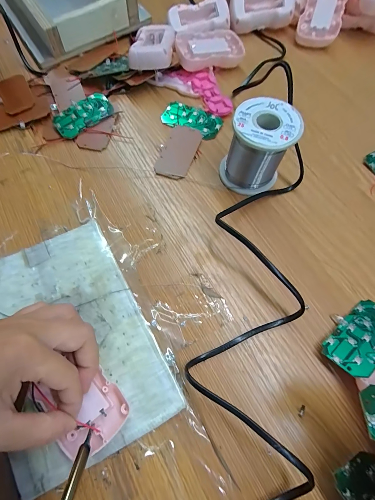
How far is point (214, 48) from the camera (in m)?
0.329
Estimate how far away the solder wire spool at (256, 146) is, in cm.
26.0
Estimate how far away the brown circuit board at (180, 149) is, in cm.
30.0
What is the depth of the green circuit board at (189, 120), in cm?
31.7
